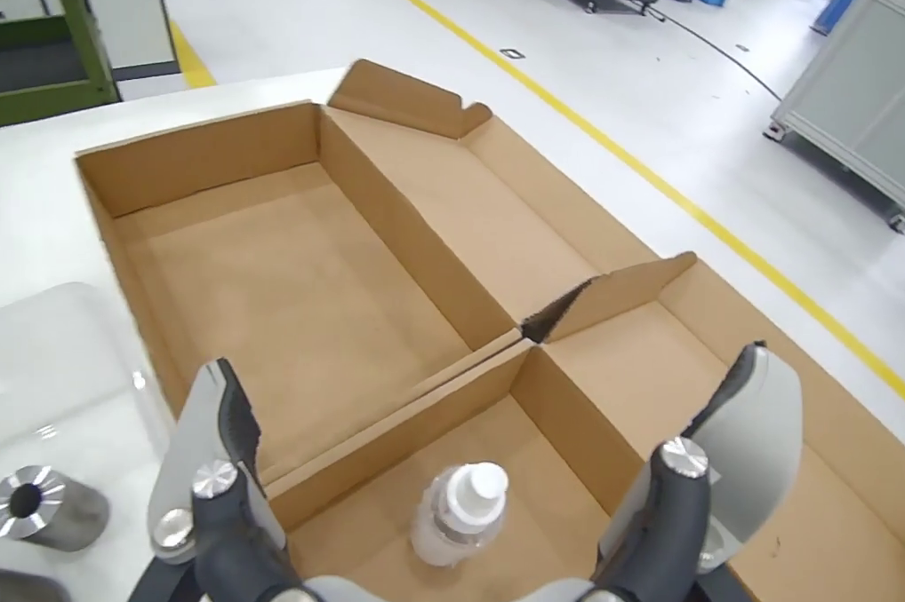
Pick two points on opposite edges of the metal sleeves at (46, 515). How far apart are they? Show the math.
Physical size ≈ 4.0 cm
Endpoints: (39, 546), (57, 470)
Size in the image = √((57 - 39)² + (546 - 470)²) = 78 px
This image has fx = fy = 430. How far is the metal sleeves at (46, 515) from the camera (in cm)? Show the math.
Depth = focal length · physical size / size in the image = 430 · 4.0 / 78 = 22.1 cm
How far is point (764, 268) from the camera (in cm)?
149.5
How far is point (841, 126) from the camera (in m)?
1.871
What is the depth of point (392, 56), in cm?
188.8
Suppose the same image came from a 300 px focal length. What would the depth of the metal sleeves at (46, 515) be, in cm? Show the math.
Depth = focal length · physical size / size in the image = 300 · 4.0 / 78 = 15.4 cm
